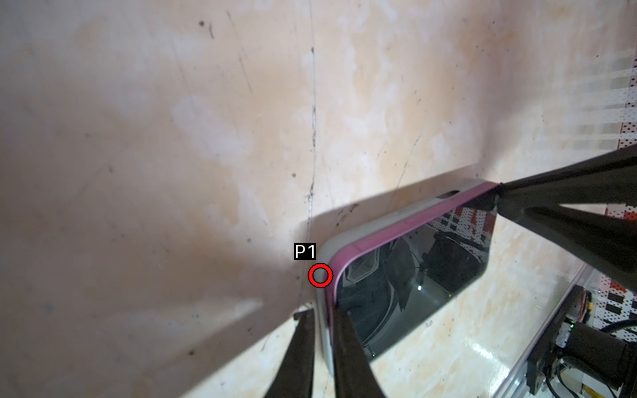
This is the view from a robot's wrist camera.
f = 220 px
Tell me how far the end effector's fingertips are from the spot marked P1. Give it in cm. 1.9 cm
